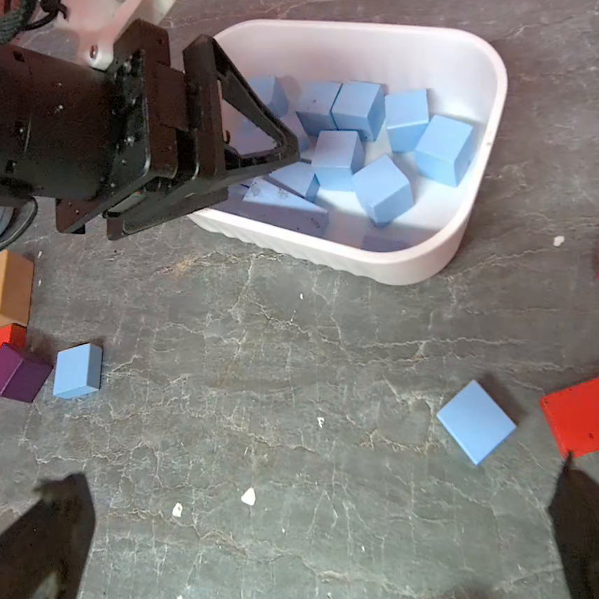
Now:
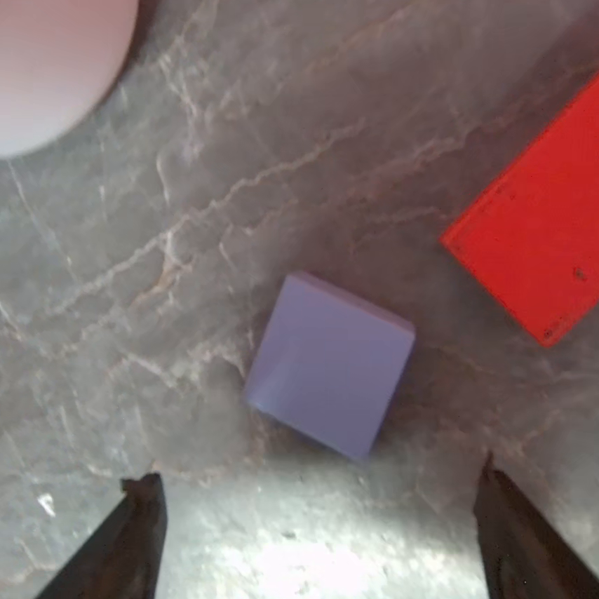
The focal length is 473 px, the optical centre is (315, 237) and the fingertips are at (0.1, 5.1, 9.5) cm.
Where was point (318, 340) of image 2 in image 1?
[478, 410]
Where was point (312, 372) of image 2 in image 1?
[470, 420]
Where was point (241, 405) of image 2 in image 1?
[425, 424]
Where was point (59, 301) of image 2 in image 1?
[365, 343]
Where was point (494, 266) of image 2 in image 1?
[557, 416]
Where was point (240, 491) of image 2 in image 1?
[410, 460]
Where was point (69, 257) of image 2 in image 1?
[377, 329]
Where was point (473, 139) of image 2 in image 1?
[567, 370]
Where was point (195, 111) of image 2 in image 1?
[455, 302]
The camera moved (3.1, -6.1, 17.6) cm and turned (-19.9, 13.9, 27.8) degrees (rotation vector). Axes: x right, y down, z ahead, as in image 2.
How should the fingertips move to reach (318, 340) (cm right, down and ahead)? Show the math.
Same point in image 1: (478, 410)
Lens distortion: small, but non-square pixels can throw off triangulation
Depth by eye ≈ 10.3 cm
Right of the camera = (x − centre x) × depth ÷ focal length = (318 − 315) × 10.3 ÷ 473 = 0.1 cm
Down from the camera = (y − centre y) × depth ÷ focal length = (340 − 237) × 10.3 ÷ 473 = 2.2 cm
From the fingertips = (right, down, depth) − fingertips = (0.1, 2.2, 10.3) − (0.1, 5.1, 9.5) = (0.0, -2.9, 0.8) cm
Is that point where the fingertips would close? no
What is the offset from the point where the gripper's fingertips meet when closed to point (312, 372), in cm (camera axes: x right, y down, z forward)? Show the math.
Same point in image 1: (470, 420)
Lens distortion: small, but non-square pixels can throw off triangulation
Depth by eye ≈ 10.3 cm
Right of the camera ≈ -0.1 cm
Down from the camera ≈ 2.7 cm
From the fingertips = (right, down, depth) − fingertips = (-0.1, 2.7, 10.3) − (0.1, 5.1, 9.5) = (-0.2, -2.4, 0.8) cm
Is that point where the fingertips would close? no
